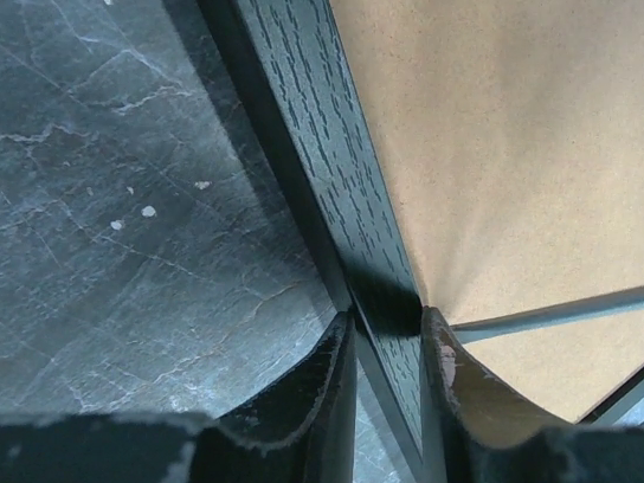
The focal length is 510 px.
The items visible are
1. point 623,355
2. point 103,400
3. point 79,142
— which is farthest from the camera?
point 623,355

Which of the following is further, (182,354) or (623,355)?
(623,355)

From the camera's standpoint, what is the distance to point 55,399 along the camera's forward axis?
13.5 centimetres

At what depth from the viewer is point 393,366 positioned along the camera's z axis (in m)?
0.151

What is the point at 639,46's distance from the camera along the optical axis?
0.488 ft

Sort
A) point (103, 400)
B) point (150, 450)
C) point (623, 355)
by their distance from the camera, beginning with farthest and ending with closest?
point (623, 355) > point (103, 400) > point (150, 450)

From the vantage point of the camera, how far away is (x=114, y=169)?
119mm

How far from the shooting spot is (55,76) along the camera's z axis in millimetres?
108

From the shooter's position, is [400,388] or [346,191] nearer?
[346,191]

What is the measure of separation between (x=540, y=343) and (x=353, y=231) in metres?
0.110

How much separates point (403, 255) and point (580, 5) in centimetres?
8.4

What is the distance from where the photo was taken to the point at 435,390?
0.087m

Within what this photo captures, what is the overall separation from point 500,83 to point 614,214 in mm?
82

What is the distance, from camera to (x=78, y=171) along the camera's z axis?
4.58 inches

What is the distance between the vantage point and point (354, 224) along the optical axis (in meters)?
0.123

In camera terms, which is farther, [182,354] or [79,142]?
[182,354]

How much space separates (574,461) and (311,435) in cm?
3.9

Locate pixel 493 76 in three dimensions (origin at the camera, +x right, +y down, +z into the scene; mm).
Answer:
(44, -43, 129)

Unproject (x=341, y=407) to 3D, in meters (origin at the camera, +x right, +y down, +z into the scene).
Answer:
(0.003, 0.026, 0.079)

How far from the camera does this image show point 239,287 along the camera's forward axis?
0.473 feet

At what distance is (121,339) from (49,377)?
18 mm

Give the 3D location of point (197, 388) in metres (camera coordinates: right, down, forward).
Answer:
(-0.035, 0.043, 0.152)

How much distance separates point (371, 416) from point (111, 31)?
14.7cm
